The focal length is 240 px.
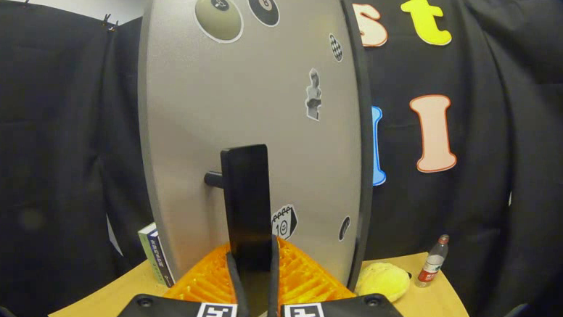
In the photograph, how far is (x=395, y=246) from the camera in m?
0.77

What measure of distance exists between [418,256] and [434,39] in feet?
2.95

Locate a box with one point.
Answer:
(155,252)

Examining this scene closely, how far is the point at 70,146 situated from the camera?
62.3 cm

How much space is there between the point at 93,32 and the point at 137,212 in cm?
90.1

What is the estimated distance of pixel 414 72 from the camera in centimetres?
65.9

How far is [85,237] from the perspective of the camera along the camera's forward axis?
0.65 m

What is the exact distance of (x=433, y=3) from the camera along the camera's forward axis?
0.58 m

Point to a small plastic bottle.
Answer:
[432, 262]

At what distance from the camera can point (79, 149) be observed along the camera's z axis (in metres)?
0.66

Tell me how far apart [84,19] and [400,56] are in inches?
50.08

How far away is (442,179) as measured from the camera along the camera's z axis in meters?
0.70

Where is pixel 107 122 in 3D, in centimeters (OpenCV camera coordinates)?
(-66.9, -15.3, 73.2)

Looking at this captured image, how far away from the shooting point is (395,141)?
2.325ft

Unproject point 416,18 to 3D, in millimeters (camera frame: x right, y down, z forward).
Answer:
(507, -566, 612)

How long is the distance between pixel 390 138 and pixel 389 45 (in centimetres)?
36.2
